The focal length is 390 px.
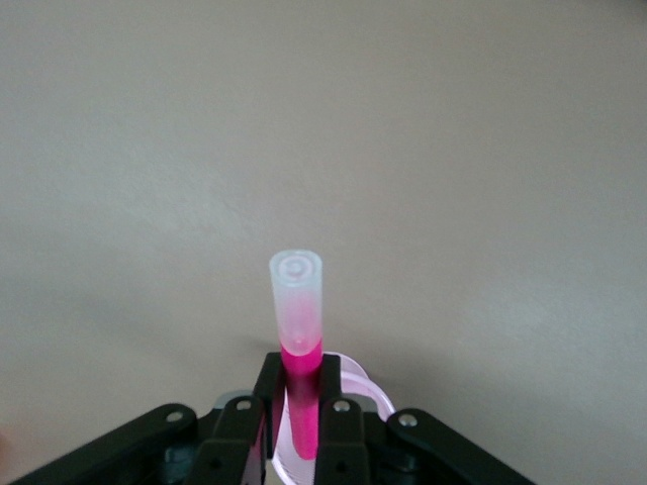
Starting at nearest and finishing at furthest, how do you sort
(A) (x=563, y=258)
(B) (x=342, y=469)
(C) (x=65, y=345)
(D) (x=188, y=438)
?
(B) (x=342, y=469) < (D) (x=188, y=438) < (C) (x=65, y=345) < (A) (x=563, y=258)

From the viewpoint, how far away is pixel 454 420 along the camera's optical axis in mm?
362

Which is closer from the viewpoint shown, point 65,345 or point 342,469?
point 342,469

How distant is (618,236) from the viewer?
1.276 ft

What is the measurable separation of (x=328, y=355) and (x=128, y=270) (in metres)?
0.27

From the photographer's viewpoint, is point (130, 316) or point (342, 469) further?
point (130, 316)

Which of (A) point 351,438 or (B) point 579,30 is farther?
(B) point 579,30

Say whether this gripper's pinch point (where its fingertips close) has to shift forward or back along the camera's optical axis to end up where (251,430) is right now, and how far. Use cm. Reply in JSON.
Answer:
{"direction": "back", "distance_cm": 5.7}

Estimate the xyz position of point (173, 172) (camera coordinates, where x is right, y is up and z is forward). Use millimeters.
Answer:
(-146, 71, 373)

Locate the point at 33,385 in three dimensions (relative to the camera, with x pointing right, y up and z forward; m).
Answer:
(-0.261, -0.124, 0.346)

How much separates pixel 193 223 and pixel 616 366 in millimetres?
428

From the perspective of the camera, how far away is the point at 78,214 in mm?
364

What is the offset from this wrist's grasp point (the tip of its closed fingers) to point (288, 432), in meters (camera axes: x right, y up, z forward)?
(-0.019, -0.081, 0.137)

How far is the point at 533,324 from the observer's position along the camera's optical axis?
376 millimetres

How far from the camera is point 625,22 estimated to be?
1.353 feet

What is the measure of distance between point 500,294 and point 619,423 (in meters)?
0.17

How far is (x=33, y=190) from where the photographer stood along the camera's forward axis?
36.4 centimetres

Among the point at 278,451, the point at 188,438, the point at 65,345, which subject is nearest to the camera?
the point at 188,438

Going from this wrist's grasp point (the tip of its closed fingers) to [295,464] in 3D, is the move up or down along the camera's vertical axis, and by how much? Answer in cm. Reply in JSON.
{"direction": "down", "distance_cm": 9.6}

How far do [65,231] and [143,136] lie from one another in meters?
0.11

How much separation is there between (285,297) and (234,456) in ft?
0.15

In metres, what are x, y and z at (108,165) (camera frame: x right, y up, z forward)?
(-0.207, 0.078, 0.370)

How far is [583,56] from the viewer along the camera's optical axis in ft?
1.33

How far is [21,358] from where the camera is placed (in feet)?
1.14

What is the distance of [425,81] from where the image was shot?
39.5cm

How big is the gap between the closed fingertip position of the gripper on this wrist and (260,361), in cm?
20.6

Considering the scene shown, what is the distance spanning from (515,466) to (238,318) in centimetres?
29.2
